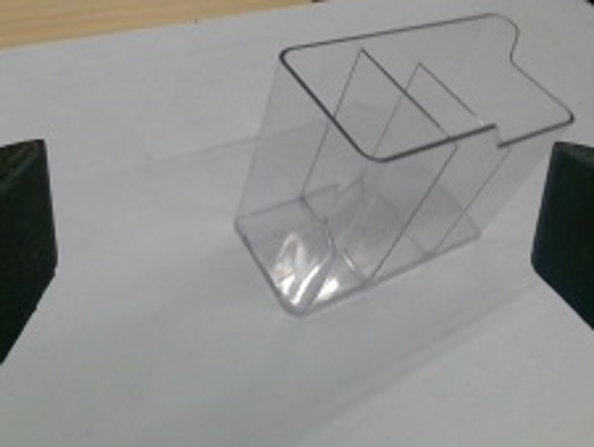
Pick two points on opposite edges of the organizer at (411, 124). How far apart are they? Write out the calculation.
Actual size ≈ 14.8 cm
Edge pixels: (239, 208), (529, 77)
Apparent size = √((529 − 239)² + (208 − 77)²) = 318 px
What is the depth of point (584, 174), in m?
0.09
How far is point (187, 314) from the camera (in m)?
0.24
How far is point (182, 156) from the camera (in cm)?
30.6
